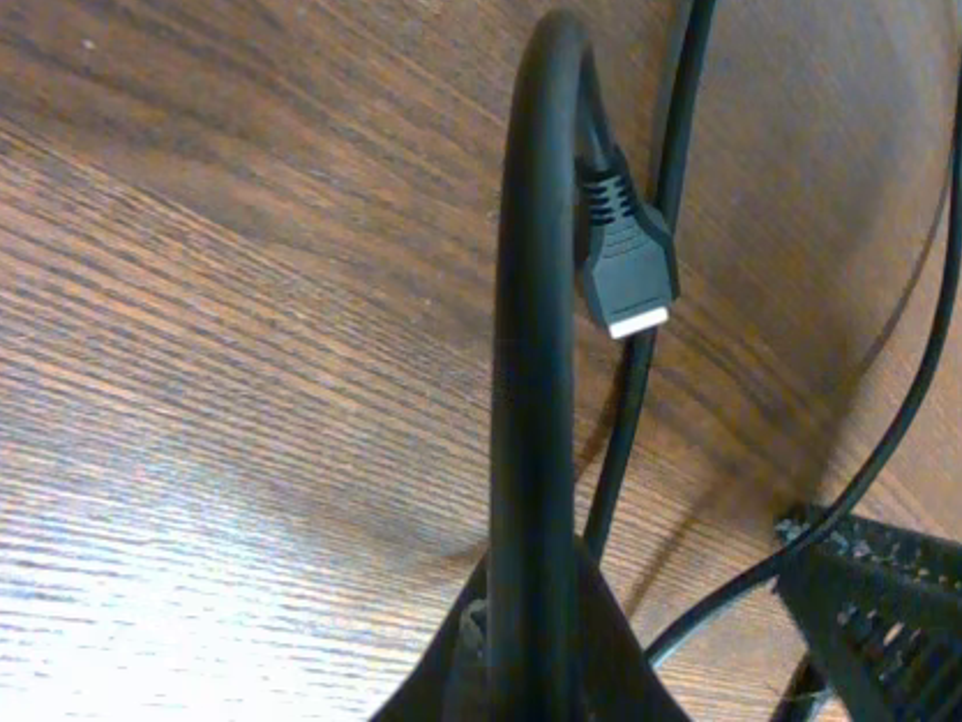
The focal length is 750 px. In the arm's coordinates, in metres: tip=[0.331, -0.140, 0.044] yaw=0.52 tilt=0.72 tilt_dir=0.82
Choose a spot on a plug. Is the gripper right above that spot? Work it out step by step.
Plug: at (630, 273)
Spot straight below the gripper: (343, 427)
Error right in the picture ≈ 0.056 m
Error up in the picture ≈ 0.024 m
Picture right, in the arm's axes = (cos(yaw), sin(yaw)) = (cos(0.52), sin(0.52)) = (0.868, 0.497)
Picture up, in the arm's axes = (-sin(yaw), cos(yaw)) = (-0.497, 0.868)
Move = error right × picture right + error up × picture up = 0.056 × (0.868, 0.497) + 0.024 × (-0.497, 0.868) = (0.037, 0.049) m
New position = tip + move = (0.331, -0.140) + (0.037, 0.049) = (0.368, -0.091) m
Length of the move = √(0.037² + 0.049²) = 0.061 m
Lined up (within 0.02 m)? 0.061 ≥ 0.02, so no
